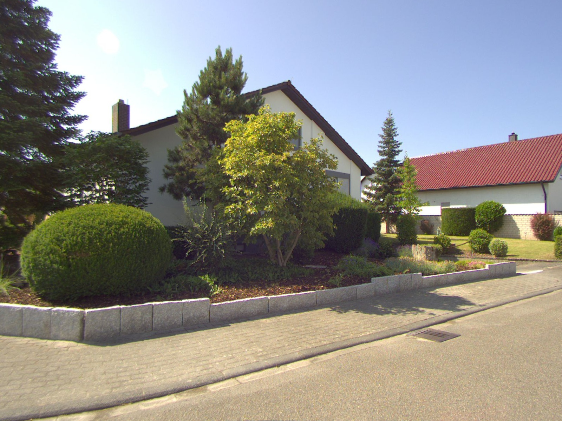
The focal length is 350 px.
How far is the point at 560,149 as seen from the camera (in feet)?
87.4

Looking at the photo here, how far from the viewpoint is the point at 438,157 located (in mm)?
35321

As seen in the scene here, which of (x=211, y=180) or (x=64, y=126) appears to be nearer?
(x=211, y=180)

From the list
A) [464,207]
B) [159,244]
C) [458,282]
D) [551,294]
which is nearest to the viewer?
[159,244]

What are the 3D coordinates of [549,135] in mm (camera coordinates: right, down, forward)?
(21972, -5902, 29020)

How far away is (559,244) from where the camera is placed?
14477 mm

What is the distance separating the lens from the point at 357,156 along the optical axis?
1979cm

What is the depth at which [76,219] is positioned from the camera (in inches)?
211

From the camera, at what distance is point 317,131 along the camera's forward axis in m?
7.30

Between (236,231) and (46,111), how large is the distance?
723cm

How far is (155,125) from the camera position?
1209cm

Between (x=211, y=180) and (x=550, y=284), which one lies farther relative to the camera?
(x=550, y=284)

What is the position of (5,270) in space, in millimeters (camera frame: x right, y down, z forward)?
(-5875, 1229, 7196)

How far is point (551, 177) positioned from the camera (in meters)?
26.4

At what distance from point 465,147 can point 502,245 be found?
2179 cm

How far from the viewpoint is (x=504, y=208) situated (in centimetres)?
2749

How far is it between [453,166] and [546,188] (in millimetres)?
7662

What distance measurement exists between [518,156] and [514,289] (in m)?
25.9

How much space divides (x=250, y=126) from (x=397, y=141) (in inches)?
1023

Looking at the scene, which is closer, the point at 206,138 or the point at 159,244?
the point at 159,244

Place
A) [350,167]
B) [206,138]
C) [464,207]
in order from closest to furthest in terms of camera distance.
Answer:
[206,138]
[350,167]
[464,207]

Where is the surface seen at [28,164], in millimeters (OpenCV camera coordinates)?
(-6306, -1099, 8471)

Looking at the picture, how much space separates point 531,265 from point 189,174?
37.2 feet
